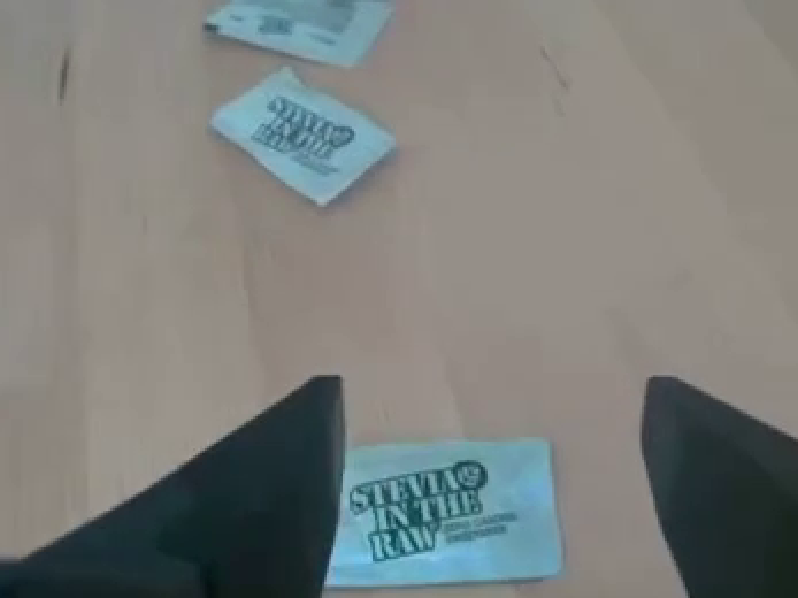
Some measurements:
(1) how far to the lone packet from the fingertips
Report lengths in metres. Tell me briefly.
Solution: The gap from the gripper tips to the lone packet is around 0.073 meters.
